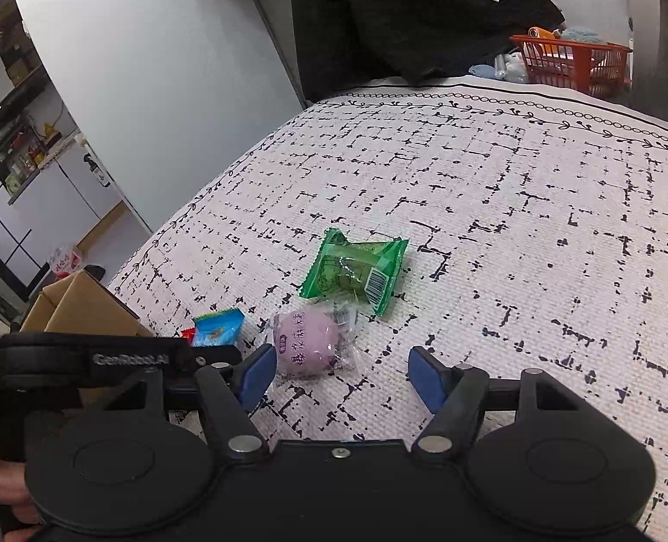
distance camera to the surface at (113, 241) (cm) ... 177
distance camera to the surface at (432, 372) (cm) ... 10
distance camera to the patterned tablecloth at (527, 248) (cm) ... 17
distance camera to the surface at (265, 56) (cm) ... 122
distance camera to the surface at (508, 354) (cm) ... 14
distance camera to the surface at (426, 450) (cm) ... 5
